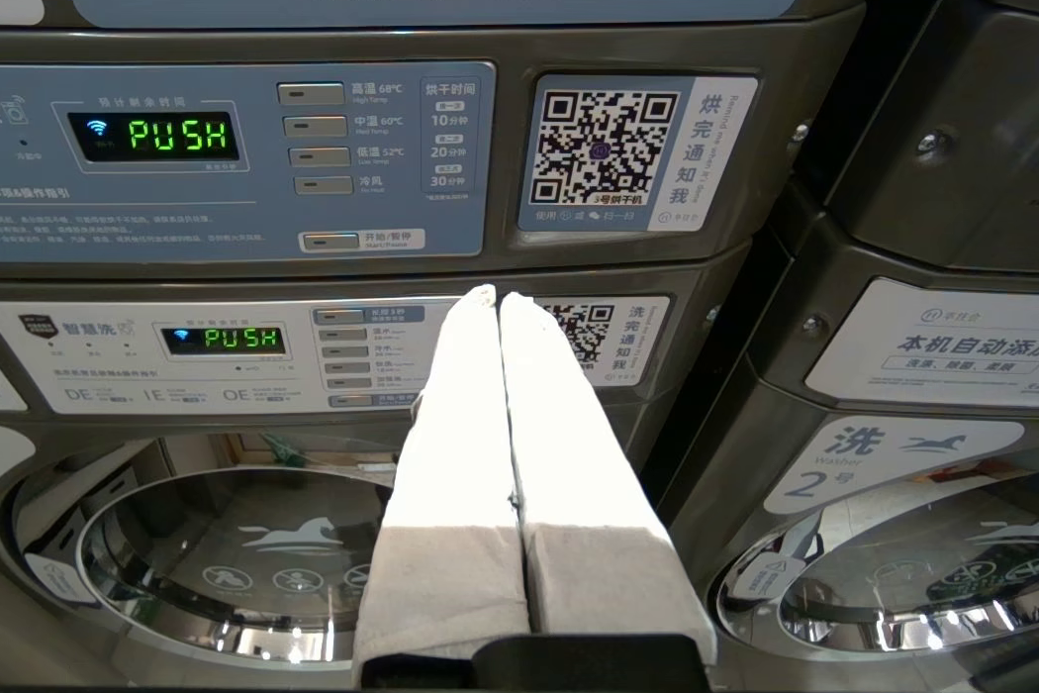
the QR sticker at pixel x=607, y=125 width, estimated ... 6.3 cm
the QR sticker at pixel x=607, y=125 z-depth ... 30.0 cm
